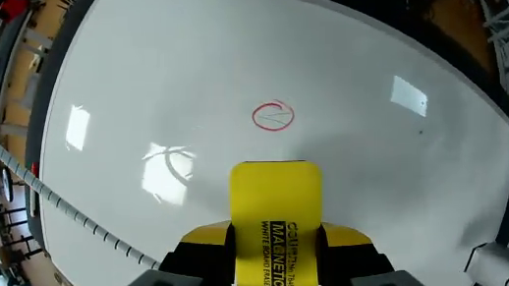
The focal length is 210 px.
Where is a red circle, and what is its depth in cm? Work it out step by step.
Position in the image: (274, 117)
Opposite edges: (252, 115), (294, 115)
Size in pixels = 294 - 252 = 42 px
Real size ~ 4.0 cm
Depth = focal length * real size / size in pixels = 210 * 4.0 / 42 = 20.0 cm
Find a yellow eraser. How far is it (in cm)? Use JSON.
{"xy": [274, 228], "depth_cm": 9.5}
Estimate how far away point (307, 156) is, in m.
0.196
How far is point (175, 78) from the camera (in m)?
0.198
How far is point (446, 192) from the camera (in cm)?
19.6
